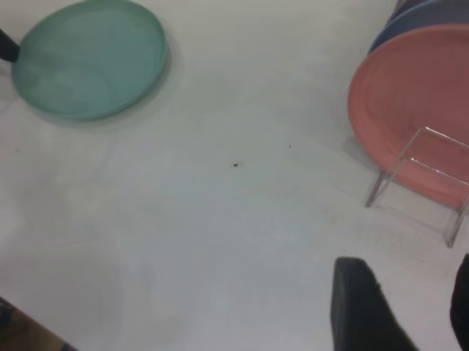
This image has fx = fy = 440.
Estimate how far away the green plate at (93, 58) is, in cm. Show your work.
Actual size ≈ 20.7 cm
Opposite edges: (14, 84), (164, 36)
Size in pixels = sqrt((164 - 14)^2 + (84 - 36)^2) = 157 px
Distance = focal length * actual size / size in pixels = 440 * 20.7 / 157 = 58.0 cm
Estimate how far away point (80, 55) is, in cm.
61.8
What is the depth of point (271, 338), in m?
0.413
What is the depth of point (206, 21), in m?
0.633
